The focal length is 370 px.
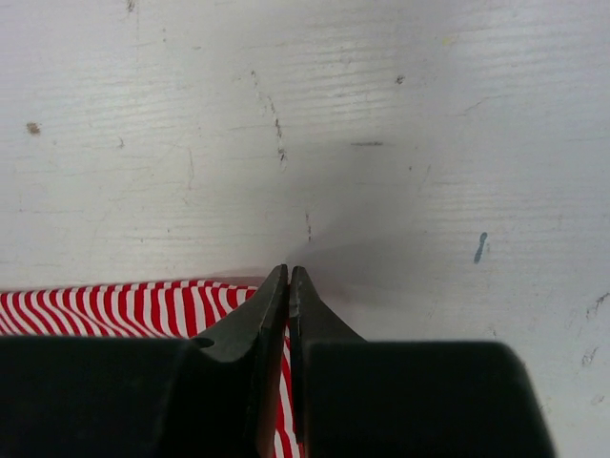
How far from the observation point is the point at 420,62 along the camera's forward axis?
0.378 feet

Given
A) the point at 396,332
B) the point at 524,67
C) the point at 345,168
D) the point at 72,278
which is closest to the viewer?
the point at 524,67

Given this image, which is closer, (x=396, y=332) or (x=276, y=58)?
(x=276, y=58)

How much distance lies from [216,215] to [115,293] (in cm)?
7.2

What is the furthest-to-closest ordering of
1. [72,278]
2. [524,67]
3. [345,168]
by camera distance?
[72,278] > [345,168] > [524,67]

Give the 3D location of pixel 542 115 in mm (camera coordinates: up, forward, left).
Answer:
(36, 113, -72)

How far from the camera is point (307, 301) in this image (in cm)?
10.3

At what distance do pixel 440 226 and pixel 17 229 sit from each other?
0.656 ft

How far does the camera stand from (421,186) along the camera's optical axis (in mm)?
129

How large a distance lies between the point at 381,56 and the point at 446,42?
0.064 feet

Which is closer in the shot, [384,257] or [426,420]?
[426,420]

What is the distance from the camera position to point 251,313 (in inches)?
3.70

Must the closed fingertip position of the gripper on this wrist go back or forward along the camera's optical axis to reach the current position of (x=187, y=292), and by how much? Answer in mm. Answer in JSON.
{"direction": "forward", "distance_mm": 20}

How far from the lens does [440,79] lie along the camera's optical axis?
11.6cm

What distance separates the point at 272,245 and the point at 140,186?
0.062 m

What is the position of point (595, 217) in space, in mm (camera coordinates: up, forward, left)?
(6, 119, -94)

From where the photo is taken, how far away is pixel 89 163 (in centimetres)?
16.0

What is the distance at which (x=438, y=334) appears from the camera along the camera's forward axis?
0.150 m

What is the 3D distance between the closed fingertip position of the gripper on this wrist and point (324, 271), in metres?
0.014

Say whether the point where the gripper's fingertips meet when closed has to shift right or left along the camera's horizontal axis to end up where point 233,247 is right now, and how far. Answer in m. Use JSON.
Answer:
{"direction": "left", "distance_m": 0.024}

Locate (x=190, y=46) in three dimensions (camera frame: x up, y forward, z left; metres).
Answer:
(0.066, 0.130, 0.041)

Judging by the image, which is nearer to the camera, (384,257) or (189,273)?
(384,257)

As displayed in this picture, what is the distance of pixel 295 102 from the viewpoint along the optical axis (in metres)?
0.129

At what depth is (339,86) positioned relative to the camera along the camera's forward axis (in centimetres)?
12.4

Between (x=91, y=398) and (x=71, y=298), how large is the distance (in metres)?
0.188

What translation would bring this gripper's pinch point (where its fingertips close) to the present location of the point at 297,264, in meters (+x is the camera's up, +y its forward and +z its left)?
(0.004, 0.004, -0.003)
